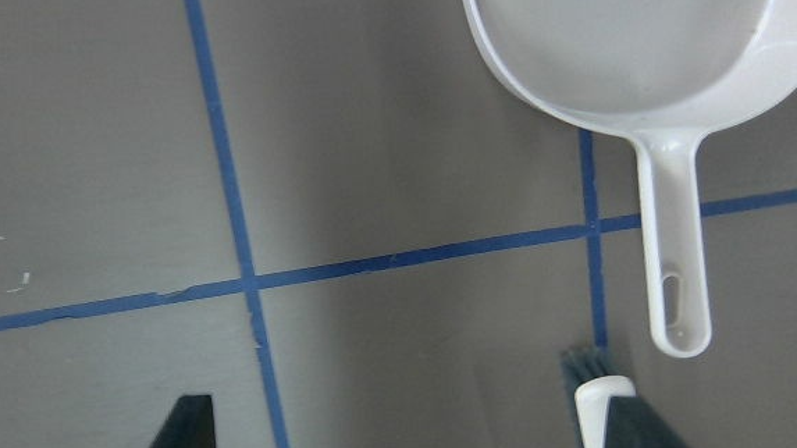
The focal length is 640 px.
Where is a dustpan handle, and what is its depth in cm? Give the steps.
Location: (665, 153)
Opposite edges: (667, 132), (677, 356)
Apparent size = sqrt((677 - 667)^2 + (356 - 132)^2) = 224 px
Actual size: about 13.7 cm
Depth = focal length * actual size / apparent size = 640 * 13.7 / 224 = 39.1 cm
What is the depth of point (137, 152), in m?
0.399
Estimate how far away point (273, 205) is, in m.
0.412
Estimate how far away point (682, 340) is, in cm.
39.7
